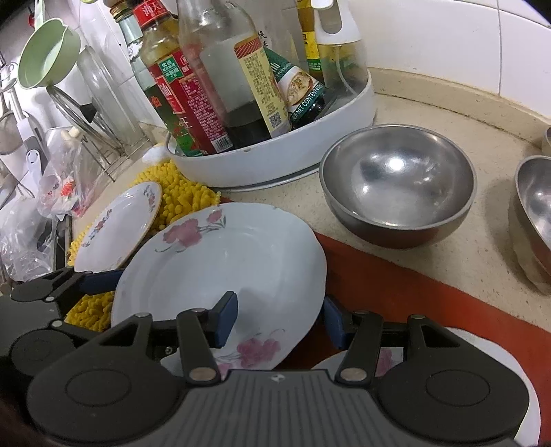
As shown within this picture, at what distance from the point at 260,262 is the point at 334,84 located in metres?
0.238

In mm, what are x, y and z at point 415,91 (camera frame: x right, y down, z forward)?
(202, -213, 291)

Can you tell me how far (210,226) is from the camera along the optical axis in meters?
0.201

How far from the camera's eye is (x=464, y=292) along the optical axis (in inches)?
5.43

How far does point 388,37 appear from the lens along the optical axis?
26.3 cm

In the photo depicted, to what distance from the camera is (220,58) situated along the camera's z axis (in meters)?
0.170

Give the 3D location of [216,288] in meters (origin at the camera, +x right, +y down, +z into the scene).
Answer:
(-0.043, 0.037, 0.178)

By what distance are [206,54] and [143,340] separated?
0.699 ft

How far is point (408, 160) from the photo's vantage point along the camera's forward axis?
18.5 cm

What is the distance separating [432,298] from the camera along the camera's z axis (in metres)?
0.145

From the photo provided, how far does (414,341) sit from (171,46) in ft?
0.899

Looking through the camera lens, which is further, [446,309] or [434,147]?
[434,147]

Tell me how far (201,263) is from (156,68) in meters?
0.193

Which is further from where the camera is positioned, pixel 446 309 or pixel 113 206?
pixel 113 206

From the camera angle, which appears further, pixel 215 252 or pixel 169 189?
pixel 169 189

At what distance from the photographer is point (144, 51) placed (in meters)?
0.179

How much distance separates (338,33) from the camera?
0.201m
